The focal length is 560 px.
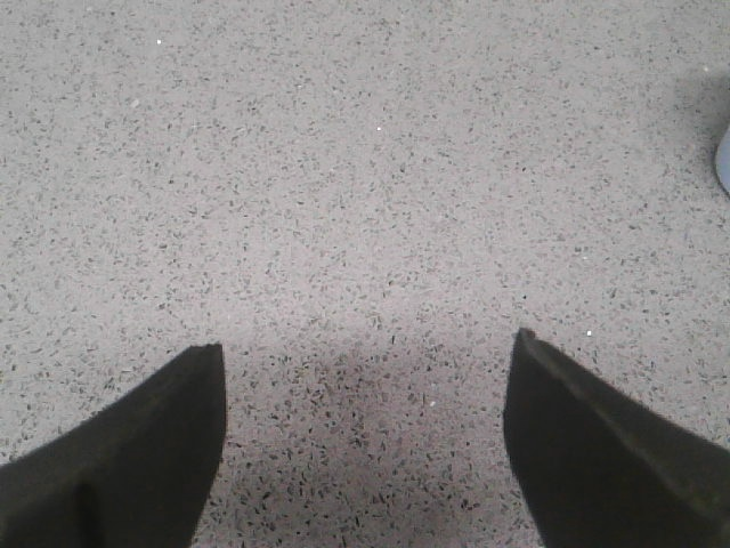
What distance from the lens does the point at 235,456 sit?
0.224 meters

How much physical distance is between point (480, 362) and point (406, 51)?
182 mm

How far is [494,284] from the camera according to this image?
26.1 centimetres

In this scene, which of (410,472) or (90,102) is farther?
(90,102)

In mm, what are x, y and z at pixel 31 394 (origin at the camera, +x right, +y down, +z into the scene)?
(-137, 60, 231)

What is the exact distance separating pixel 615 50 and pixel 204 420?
0.322 meters

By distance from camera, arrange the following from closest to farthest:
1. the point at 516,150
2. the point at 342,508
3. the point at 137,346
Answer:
the point at 342,508 < the point at 137,346 < the point at 516,150

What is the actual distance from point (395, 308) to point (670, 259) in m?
0.136

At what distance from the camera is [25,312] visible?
24.6cm

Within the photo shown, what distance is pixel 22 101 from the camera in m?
0.296

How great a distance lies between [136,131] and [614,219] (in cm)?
24.6

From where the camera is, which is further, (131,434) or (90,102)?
(90,102)

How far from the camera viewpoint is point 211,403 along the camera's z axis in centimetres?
10.8

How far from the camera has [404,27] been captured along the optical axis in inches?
13.02

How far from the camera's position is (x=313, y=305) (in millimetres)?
253

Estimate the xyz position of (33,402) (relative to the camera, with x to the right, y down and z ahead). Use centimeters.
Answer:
(-13.5, 6.3, 23.0)

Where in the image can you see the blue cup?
(723, 160)

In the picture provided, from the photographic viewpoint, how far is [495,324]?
0.829ft
